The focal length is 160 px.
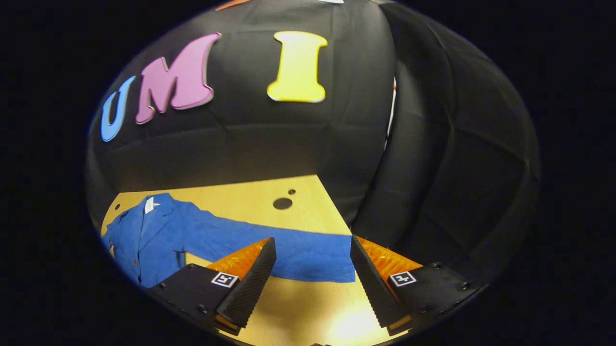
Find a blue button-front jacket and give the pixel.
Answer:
(159, 235)

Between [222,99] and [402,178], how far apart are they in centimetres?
70.5

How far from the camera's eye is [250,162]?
0.497 meters

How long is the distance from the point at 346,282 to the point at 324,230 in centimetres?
15.5

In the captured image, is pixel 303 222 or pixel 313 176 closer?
pixel 303 222

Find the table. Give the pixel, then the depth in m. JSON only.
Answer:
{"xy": [308, 192], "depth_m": 0.491}

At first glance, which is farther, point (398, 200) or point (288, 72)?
point (398, 200)

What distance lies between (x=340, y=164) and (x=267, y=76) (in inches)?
17.07

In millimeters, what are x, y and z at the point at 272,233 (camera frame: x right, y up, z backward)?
(-86, -149, -327)

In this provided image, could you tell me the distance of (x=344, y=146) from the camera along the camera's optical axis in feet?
1.764

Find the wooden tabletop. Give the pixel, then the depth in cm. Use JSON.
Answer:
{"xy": [270, 192], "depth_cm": 48.5}

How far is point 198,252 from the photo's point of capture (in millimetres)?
237

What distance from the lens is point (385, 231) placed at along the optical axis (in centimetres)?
66.7

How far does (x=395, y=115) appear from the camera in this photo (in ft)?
1.571

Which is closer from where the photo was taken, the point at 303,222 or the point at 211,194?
the point at 303,222

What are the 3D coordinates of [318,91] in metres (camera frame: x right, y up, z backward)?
(0.028, 0.291, -0.397)

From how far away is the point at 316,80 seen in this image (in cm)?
37.4

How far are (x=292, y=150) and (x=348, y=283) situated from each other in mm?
457

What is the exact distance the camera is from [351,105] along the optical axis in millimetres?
447

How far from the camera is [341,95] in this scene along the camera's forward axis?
42.1 cm
